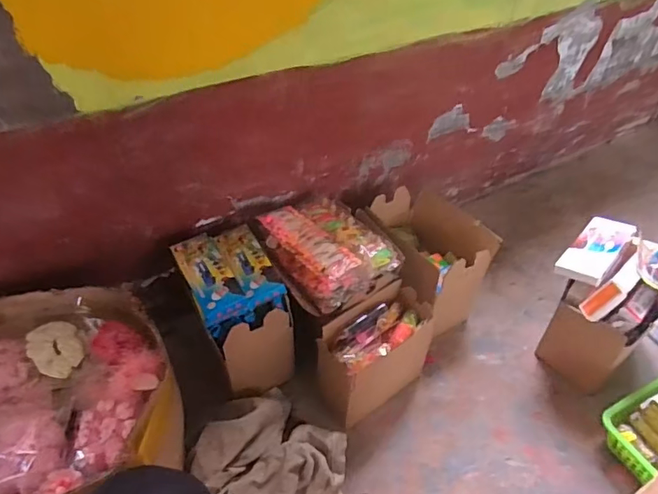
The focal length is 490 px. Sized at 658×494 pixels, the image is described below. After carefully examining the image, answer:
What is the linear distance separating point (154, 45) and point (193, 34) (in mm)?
60

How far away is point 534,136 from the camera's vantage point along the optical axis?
140.4 centimetres

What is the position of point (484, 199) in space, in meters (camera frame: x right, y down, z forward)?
(0.449, -0.137, 1.418)

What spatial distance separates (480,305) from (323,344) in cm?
44.7

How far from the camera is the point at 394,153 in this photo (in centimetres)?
111.8

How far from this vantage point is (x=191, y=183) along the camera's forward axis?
2.770ft

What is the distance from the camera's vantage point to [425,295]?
90.4 cm

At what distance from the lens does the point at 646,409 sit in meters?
0.847

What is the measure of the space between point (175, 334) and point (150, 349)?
306mm

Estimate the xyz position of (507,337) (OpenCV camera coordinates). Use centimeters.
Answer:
(38.7, 19.7, 106.4)

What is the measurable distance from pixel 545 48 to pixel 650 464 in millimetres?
941

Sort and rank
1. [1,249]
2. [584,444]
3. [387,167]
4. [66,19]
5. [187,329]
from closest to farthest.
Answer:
[66,19] → [1,249] → [584,444] → [187,329] → [387,167]

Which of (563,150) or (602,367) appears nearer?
(602,367)

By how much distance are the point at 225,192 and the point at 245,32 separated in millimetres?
286

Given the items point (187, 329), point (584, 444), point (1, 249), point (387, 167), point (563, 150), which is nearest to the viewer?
point (1, 249)

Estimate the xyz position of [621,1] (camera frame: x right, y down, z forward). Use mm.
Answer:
(766, -642, 1284)

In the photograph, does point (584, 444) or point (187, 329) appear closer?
point (584, 444)

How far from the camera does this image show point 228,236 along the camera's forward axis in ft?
2.979

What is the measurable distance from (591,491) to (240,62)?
922 millimetres

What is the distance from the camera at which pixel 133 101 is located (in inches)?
28.01

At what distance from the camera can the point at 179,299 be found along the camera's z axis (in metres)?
0.984

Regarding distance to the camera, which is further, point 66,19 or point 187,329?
point 187,329

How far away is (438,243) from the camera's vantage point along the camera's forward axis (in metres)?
1.077
